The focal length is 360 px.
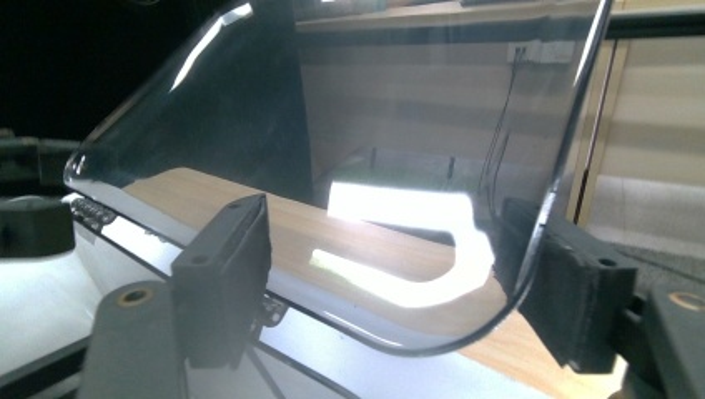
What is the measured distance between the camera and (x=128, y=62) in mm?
1204

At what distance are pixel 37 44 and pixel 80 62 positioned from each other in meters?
0.103

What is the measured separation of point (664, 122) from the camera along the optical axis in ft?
3.180

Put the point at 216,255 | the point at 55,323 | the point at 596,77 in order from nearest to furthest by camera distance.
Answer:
the point at 216,255 → the point at 55,323 → the point at 596,77

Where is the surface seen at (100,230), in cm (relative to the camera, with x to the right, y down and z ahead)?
(-10.2, 1.3, 14.6)

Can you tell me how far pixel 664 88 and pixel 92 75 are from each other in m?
1.661

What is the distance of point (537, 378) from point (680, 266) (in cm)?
129.0

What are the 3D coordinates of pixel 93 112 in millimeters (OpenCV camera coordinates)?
(-841, -283, 1169)

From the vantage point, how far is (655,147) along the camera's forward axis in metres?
1.008

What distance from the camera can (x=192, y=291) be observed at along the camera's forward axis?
2.63 inches

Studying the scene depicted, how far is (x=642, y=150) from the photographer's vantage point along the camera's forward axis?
103.1 cm

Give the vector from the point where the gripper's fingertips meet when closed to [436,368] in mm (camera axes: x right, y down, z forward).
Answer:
(32, 76, 63)

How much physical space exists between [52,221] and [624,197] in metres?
1.474

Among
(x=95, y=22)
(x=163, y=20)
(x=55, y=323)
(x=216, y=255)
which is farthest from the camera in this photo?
(x=163, y=20)

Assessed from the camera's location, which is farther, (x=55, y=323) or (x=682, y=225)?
(x=682, y=225)

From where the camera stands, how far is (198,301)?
0.220 ft

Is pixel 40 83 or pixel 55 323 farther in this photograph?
pixel 40 83

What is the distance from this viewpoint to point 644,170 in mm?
1053

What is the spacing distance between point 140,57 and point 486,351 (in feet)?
4.635

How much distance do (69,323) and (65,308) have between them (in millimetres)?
20

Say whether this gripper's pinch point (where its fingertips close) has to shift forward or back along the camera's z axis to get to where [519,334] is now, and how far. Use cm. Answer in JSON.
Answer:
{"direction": "forward", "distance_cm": 9.6}

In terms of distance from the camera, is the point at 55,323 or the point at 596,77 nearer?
the point at 55,323

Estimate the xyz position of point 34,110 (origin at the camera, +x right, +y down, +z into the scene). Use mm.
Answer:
(-935, -260, 1055)

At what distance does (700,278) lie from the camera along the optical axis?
3.446ft

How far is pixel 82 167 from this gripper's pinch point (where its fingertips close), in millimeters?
192

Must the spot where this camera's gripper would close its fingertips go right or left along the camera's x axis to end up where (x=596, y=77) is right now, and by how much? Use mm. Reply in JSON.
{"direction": "right", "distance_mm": 674}

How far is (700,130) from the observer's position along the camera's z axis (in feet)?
3.076
